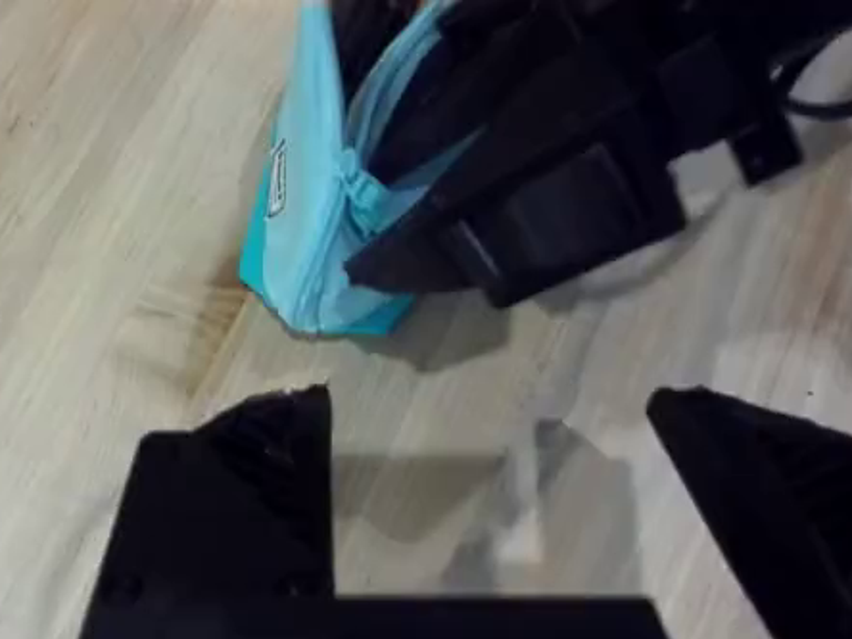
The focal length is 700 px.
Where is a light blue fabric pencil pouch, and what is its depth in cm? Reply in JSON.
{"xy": [325, 208], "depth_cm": 25.1}
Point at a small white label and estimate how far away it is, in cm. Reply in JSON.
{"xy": [277, 192], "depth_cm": 29.2}
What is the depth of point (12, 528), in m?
0.307
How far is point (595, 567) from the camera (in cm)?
30.9
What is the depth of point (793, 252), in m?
0.342
